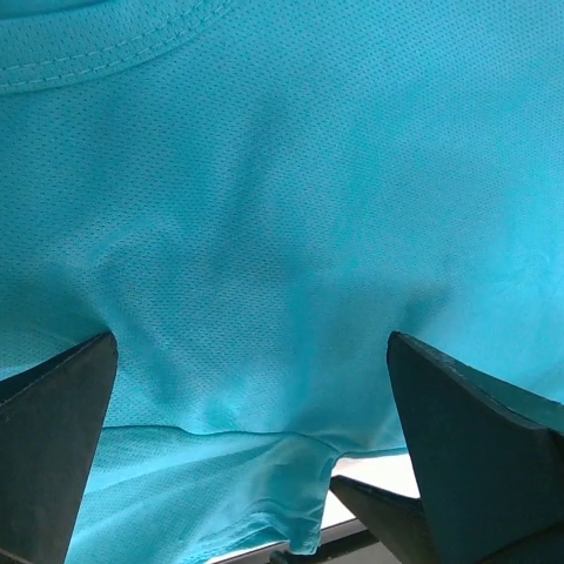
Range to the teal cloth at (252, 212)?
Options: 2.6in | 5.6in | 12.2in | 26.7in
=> 5.6in
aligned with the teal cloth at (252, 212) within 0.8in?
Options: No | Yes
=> No
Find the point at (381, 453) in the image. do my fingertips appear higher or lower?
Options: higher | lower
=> higher
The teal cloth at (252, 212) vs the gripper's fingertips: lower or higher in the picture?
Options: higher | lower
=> higher
